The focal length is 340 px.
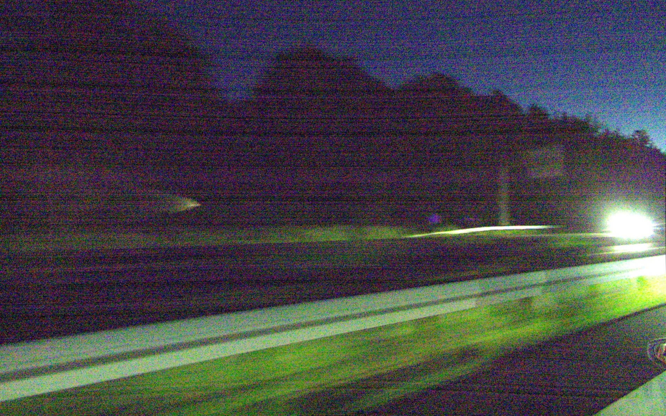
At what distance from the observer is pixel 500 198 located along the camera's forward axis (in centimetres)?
3945

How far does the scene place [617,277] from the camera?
636 cm

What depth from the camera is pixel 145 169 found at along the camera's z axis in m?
23.6

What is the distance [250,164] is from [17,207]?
14940 millimetres

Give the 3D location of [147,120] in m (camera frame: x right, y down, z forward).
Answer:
(-12.40, -5.73, 22.59)

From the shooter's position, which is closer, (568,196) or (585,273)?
(585,273)

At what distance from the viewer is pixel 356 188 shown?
1251 inches

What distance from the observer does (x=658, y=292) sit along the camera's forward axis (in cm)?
622

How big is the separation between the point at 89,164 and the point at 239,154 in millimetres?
9609

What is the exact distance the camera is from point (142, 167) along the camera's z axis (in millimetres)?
22956

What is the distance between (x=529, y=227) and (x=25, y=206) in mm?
43663

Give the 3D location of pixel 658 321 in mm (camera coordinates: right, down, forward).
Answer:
(4575, 1514, 4838)

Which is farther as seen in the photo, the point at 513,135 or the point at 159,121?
the point at 513,135

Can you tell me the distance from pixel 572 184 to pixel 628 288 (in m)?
53.4

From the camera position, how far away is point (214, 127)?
25.1 metres

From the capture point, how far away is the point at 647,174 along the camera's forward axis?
64.7 meters

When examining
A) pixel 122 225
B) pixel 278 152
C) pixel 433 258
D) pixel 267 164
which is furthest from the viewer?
pixel 278 152

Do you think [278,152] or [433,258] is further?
[278,152]

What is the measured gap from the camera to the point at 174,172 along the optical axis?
23.5 meters

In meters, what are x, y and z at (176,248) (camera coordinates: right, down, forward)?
(-8.03, 1.84, 17.25)

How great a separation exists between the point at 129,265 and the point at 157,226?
19575 mm

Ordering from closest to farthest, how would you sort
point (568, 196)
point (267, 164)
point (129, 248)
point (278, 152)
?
point (129, 248) < point (267, 164) < point (278, 152) < point (568, 196)

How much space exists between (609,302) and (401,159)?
91.5ft
